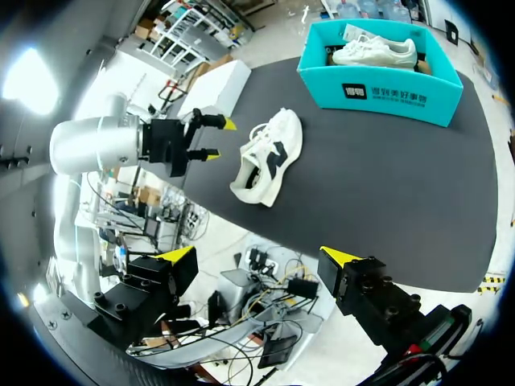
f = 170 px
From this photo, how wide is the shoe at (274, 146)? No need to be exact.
~0.12 meters
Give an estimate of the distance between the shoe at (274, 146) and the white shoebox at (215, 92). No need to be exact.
~0.44 meters
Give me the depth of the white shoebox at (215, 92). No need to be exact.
~0.63 meters
